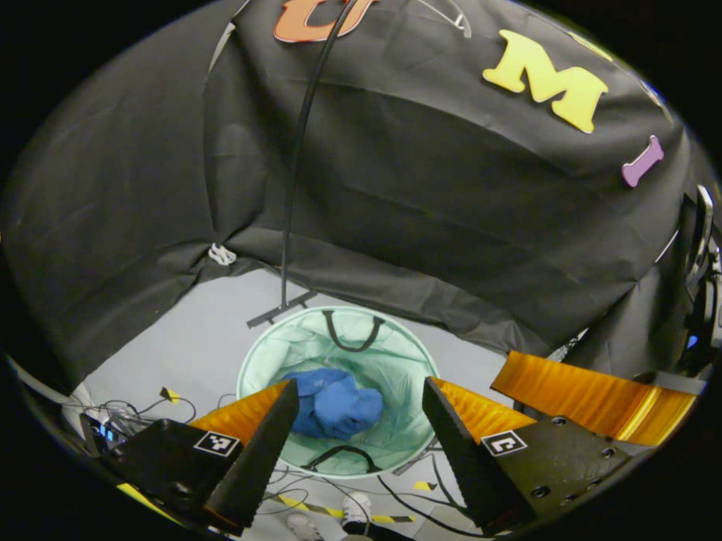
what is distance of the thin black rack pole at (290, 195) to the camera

57.1 centimeters

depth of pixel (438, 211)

69.9 centimeters

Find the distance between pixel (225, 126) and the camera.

60.7 centimeters

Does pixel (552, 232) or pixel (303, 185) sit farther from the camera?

pixel (303, 185)

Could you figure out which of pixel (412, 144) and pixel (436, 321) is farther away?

pixel (436, 321)

